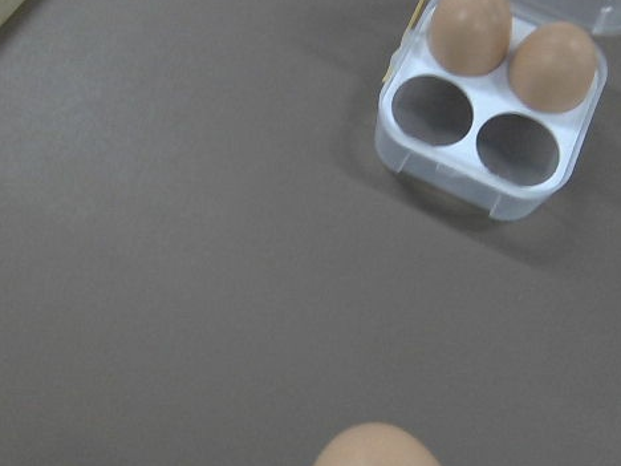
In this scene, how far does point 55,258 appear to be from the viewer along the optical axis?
0.308m

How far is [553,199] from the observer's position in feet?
1.077

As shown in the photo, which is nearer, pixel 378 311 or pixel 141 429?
pixel 141 429

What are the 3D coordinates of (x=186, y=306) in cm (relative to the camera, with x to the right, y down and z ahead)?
(-6.0, 3.5, 30.1)

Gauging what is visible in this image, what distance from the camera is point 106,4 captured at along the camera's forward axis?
0.363 m

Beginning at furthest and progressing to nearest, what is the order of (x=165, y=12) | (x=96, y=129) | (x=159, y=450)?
1. (x=165, y=12)
2. (x=96, y=129)
3. (x=159, y=450)

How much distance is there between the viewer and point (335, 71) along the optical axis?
352 millimetres

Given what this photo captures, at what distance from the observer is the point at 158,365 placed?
291 millimetres

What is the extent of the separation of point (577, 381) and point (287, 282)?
0.149m

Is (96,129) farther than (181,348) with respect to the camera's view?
Yes

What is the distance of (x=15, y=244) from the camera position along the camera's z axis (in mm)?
309

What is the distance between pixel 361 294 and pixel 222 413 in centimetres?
8.6

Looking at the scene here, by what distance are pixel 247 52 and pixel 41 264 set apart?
0.159 metres

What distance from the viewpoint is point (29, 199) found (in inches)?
12.52

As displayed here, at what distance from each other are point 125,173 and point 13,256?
67mm

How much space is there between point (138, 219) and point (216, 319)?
6.6cm

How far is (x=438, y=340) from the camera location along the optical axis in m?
0.298

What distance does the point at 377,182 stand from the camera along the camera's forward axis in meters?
0.328

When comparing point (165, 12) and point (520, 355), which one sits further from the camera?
point (165, 12)

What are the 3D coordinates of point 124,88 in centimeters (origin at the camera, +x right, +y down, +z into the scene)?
(-10.2, -7.9, 34.3)

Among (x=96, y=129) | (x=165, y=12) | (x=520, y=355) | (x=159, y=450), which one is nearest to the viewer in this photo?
(x=159, y=450)

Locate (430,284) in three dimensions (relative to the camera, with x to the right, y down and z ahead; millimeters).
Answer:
(61, 26, 309)

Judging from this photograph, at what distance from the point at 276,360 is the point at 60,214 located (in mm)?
131
